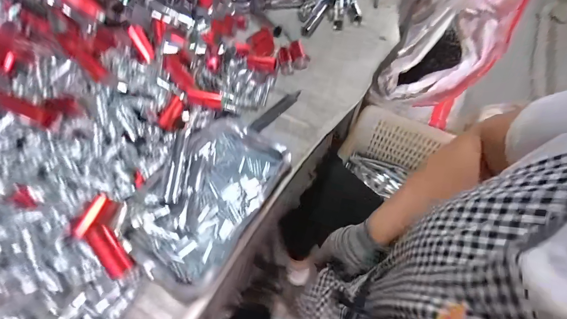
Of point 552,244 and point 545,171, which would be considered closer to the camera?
point 552,244

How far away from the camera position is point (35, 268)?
13.38 inches

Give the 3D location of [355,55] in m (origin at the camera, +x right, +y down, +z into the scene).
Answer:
(0.161, -0.233, 0.591)

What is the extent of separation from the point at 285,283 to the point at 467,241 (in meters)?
0.812

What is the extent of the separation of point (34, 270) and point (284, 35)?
2.155 ft

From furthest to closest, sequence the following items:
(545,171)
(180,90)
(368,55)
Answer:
(368,55)
(180,90)
(545,171)

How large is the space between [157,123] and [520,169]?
484 millimetres

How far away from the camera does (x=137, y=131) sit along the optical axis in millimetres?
429

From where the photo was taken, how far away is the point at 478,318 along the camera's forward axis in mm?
162

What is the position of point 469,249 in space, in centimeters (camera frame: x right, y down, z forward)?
(14.0, 6.8, 19.8)

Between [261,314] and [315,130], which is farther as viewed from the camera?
[261,314]

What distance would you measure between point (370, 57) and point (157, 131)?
0.471 metres

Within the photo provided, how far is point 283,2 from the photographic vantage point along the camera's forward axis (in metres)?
0.743

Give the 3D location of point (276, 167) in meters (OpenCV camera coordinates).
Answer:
(-0.012, 0.014, 0.443)

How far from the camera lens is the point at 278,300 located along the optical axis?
0.790m

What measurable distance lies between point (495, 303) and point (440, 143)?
2.785 feet

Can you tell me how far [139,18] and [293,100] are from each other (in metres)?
0.419

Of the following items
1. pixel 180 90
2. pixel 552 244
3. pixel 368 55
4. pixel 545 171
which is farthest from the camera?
pixel 368 55

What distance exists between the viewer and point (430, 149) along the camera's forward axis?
0.969m

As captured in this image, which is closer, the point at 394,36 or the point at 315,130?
the point at 315,130

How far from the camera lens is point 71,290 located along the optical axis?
0.339m

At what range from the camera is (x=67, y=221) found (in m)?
0.350

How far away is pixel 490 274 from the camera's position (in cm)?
15.7
